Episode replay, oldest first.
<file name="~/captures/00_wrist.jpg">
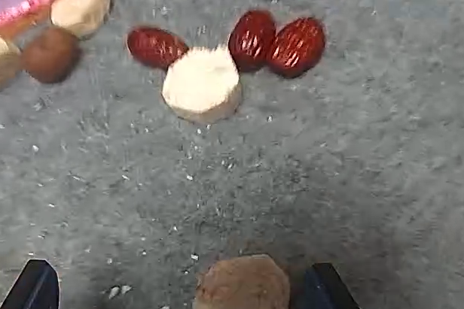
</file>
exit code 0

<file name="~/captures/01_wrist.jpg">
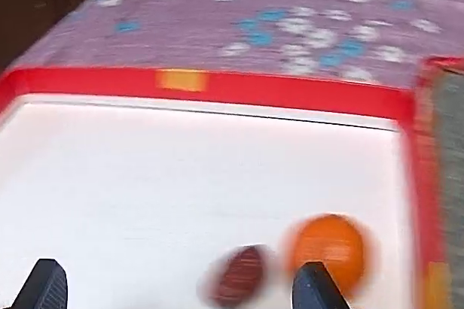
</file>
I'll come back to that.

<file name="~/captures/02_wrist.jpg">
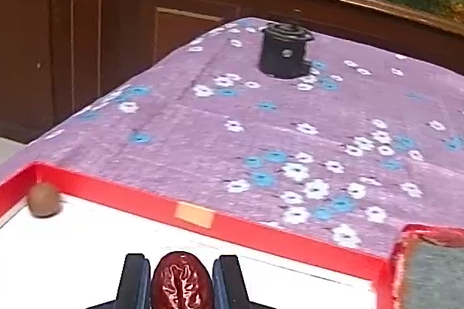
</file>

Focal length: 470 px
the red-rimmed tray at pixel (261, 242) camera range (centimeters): 30.2
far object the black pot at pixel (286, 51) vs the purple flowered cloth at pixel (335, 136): black pot
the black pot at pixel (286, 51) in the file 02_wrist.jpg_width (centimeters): 6.1
